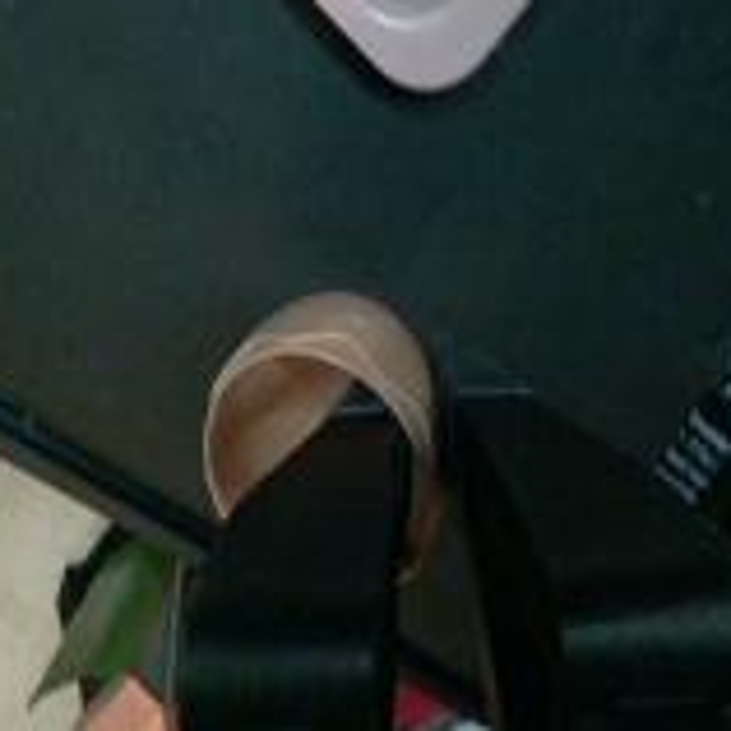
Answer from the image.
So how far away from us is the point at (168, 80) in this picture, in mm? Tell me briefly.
The point at (168, 80) sits about 205 millimeters away.
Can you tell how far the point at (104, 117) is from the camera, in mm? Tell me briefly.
Somewhere near 207 millimeters.
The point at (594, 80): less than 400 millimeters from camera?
Yes
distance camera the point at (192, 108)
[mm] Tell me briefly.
208 millimeters or so.
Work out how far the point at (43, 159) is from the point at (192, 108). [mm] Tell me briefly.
45 millimeters
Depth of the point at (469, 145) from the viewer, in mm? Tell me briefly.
I'd say 216 millimeters.
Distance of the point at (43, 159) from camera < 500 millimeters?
Yes
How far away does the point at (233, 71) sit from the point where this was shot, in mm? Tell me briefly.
Estimated at 205 millimeters.
